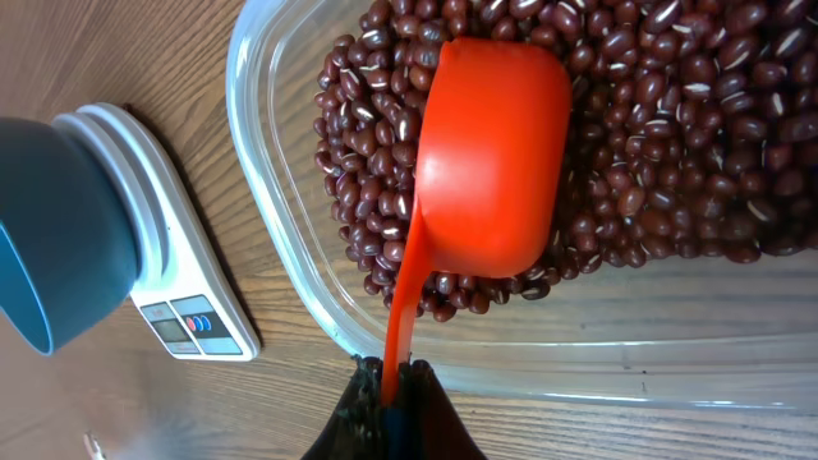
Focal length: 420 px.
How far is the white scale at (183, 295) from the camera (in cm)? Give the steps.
Real span ≈ 21.2 cm
Edges: (91, 105), (215, 359)
Span in the image = √((215 − 91)² + (359 − 105)²) = 283 px
Depth = focal length × real span ÷ span in the image = 420 × 21.2 ÷ 283 = 31.5 cm
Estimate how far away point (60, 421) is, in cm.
88.0
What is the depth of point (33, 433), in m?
0.847
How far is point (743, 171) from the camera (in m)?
0.093
